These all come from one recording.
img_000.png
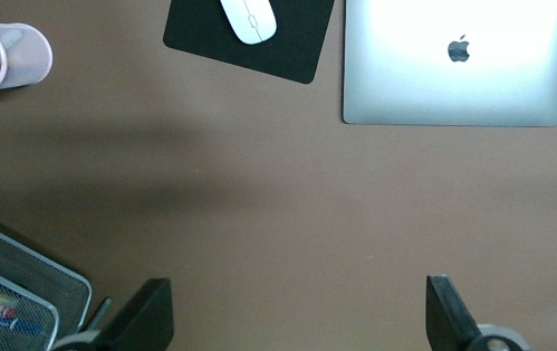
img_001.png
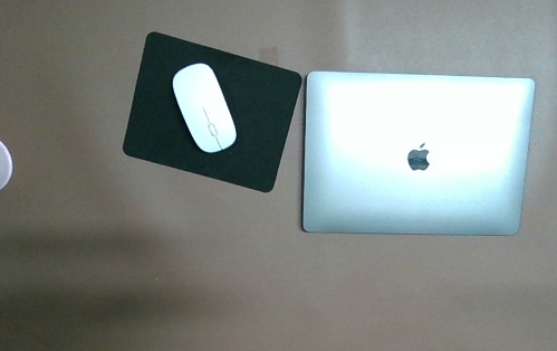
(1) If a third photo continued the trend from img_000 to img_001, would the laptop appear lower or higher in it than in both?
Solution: Lower.
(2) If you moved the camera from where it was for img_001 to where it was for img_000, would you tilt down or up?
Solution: Down.
